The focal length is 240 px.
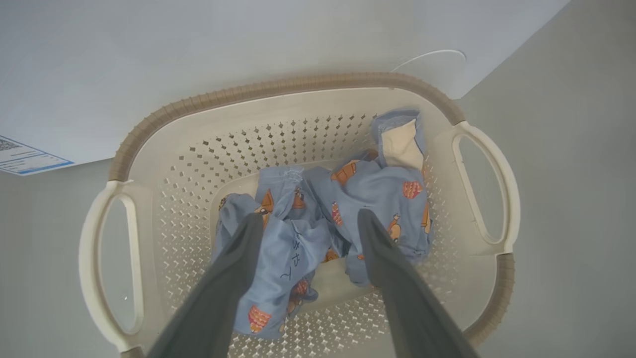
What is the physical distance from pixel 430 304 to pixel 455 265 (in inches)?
7.93

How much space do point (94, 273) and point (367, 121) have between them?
251 mm

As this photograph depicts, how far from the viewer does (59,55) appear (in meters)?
0.14

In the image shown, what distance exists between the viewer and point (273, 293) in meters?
0.20

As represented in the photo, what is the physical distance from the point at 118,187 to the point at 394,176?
0.736 ft

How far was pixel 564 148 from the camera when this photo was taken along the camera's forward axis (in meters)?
0.38

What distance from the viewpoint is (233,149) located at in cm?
25.8

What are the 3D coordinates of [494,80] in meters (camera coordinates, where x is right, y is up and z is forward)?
(0.286, 0.184, 0.391)

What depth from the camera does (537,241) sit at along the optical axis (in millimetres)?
335

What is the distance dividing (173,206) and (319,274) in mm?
175

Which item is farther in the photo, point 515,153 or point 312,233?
point 515,153

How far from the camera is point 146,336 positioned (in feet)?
0.55

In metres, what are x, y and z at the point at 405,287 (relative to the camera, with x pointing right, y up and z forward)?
(0.024, -0.027, 0.068)

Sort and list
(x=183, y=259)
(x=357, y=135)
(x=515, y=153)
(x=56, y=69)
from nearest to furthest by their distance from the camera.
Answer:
(x=56, y=69) → (x=183, y=259) → (x=357, y=135) → (x=515, y=153)

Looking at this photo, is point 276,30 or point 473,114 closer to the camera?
point 276,30

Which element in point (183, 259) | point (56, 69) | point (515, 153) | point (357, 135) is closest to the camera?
point (56, 69)

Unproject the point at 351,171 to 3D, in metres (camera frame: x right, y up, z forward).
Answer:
(0.032, 0.020, 0.241)

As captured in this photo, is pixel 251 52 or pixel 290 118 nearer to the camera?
pixel 251 52

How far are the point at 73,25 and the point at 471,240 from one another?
32.0 centimetres

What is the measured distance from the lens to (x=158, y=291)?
187mm

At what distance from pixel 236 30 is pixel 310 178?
145 millimetres

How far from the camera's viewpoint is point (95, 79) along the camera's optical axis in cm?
16.8

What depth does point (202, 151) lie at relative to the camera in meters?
0.24
